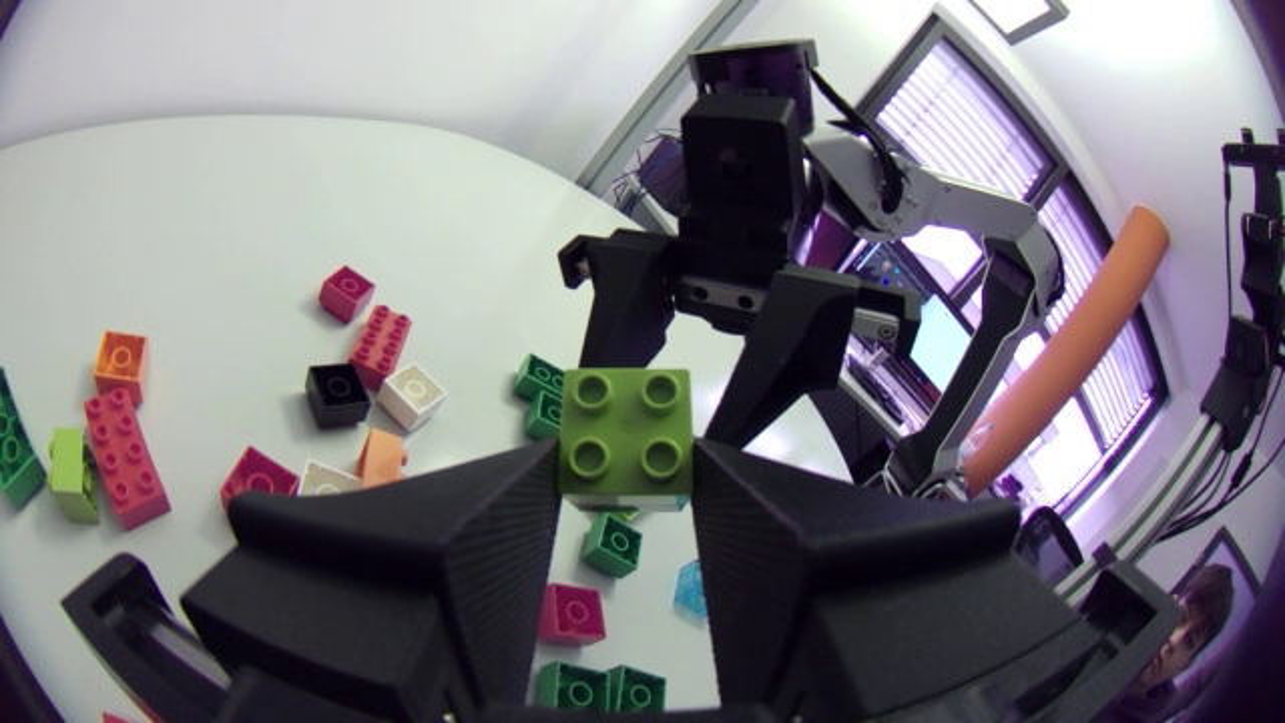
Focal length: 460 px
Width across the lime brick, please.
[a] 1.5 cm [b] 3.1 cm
b

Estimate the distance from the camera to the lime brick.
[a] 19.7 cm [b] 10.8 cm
b

